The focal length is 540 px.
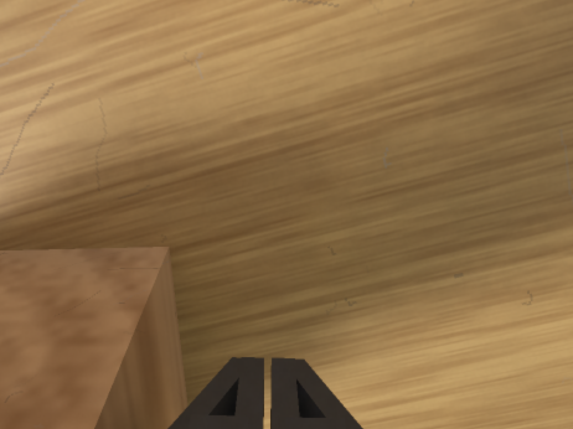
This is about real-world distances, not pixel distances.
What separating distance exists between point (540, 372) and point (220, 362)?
0.199ft

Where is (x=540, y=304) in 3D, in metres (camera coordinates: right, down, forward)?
(0.045, 0.016, 0.100)

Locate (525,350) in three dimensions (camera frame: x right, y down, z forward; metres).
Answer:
(0.044, 0.025, 0.104)

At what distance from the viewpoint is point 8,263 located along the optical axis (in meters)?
0.09

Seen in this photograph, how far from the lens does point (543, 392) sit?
0.11 metres

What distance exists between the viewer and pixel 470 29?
80 mm

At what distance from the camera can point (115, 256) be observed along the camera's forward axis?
9.1cm

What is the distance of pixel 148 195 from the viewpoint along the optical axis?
0.09m

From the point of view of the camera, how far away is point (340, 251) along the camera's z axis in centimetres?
9.5

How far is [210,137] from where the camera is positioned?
86 millimetres

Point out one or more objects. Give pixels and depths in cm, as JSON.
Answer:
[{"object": "cube", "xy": [17, 371], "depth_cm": 6.4}]

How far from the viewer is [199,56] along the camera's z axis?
0.266 feet

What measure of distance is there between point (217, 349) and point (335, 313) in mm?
24
